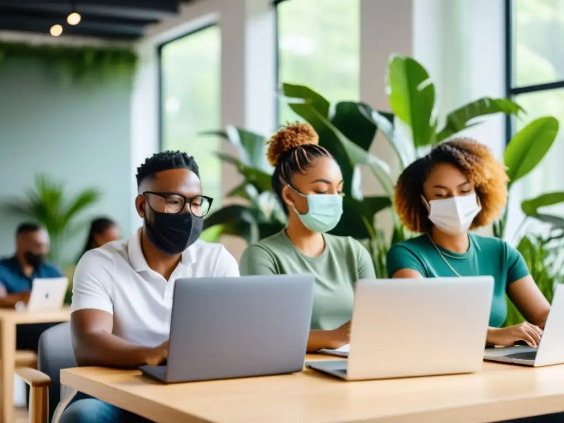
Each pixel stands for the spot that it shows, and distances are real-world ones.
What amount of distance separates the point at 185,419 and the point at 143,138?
7.16m

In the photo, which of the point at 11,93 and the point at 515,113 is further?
the point at 11,93

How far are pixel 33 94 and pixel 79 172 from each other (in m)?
0.87

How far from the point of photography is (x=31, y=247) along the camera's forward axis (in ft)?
16.6

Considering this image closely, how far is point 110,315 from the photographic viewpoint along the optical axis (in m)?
2.04

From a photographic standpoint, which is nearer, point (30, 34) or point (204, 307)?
point (204, 307)

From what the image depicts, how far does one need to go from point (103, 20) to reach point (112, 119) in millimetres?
1032

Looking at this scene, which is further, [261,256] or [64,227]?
[64,227]

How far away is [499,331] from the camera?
7.11 feet

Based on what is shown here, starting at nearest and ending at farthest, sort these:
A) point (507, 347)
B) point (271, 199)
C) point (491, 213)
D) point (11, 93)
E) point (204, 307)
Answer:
point (204, 307)
point (507, 347)
point (491, 213)
point (271, 199)
point (11, 93)

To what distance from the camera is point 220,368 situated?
1663 millimetres

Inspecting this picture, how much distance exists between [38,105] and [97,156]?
0.75 meters

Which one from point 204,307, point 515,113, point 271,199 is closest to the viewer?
point 204,307

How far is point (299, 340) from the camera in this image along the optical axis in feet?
5.72

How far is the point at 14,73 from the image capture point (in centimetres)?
775

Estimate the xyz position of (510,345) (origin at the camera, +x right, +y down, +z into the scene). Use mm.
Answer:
(628, 369, 2201)

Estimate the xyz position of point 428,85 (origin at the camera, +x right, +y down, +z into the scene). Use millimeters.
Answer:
(677, -583, 3688)

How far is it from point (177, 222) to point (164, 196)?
0.26 ft

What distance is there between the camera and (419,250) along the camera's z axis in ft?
8.11

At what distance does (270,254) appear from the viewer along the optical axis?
2.37 meters

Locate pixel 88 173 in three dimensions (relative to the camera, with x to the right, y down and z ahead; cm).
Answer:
(-195, -39, 805)

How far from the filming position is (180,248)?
7.06ft

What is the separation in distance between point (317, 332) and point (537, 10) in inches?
121
